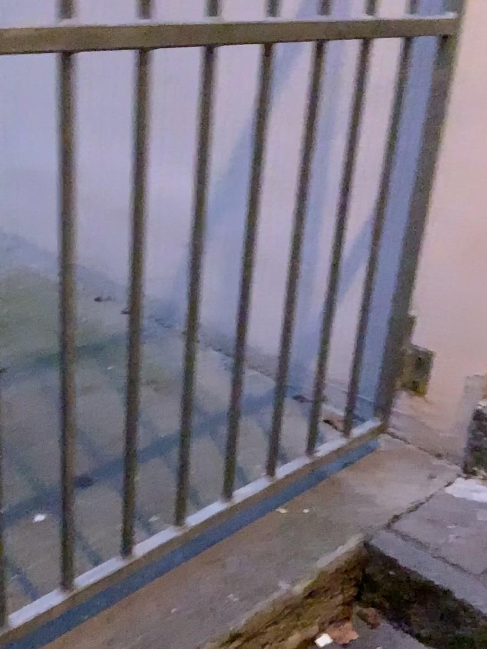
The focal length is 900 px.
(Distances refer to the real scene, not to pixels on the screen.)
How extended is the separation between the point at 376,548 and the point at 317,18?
1021mm

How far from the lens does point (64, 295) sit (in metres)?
1.08

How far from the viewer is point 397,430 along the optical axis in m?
2.04

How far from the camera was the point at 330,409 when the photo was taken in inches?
78.7

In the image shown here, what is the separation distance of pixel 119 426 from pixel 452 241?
0.79 metres

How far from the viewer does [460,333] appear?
193 cm

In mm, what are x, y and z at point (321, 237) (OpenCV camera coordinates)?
(165, -185, 1925)

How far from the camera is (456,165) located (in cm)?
182

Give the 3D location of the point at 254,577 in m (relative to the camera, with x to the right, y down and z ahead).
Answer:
(0.02, 0.45, 1.59)

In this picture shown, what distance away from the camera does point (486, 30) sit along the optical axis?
5.57 ft

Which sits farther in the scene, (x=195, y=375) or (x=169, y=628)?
(x=195, y=375)

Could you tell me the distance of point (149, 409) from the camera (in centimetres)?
176

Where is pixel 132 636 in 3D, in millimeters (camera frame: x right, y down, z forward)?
(-176, 496, 1401)

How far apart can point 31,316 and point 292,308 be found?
77 cm

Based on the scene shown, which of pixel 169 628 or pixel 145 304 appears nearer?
pixel 169 628

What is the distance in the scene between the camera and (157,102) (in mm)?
2050

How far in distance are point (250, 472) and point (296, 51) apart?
940 mm

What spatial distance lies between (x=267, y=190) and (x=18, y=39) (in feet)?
3.33

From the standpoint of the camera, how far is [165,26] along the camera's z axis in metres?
1.21

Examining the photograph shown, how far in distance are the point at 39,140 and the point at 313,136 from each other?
110cm
